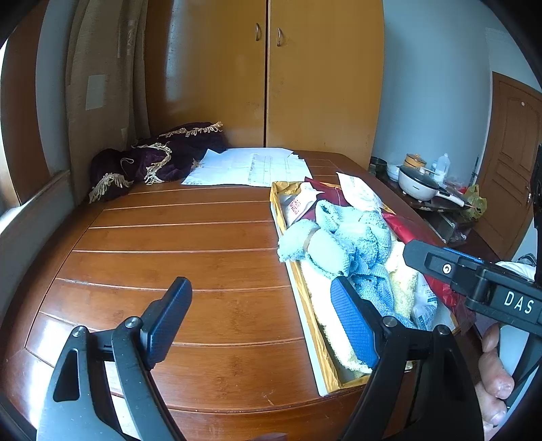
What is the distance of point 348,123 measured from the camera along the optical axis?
2.123 ft

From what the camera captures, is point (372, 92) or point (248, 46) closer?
point (248, 46)

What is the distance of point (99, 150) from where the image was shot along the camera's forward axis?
1.221ft

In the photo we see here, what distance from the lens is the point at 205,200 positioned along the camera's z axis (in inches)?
14.70

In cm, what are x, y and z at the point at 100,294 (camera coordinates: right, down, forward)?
(-19.3, 8.6, 18.6)

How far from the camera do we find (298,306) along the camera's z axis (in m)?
0.196

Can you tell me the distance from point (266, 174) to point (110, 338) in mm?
453

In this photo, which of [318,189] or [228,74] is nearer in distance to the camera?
[318,189]

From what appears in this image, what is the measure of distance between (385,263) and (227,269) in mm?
174

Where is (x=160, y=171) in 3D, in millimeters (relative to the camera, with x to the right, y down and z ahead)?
(-232, -118, 433)

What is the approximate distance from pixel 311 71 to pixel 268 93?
165 mm

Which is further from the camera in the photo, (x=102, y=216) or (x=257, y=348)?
(x=102, y=216)

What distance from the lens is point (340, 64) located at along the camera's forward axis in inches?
20.19

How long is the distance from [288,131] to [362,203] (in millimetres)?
490

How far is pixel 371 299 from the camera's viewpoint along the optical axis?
13.7cm

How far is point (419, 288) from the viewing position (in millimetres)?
172

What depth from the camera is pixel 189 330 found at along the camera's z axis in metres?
0.170
